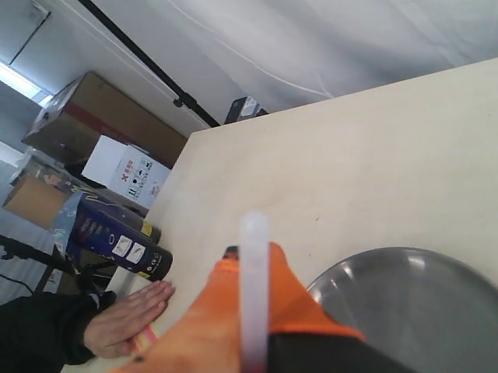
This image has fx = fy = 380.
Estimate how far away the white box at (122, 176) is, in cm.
159.9
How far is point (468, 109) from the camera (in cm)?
46.8
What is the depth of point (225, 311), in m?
0.080
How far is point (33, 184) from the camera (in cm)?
60.4
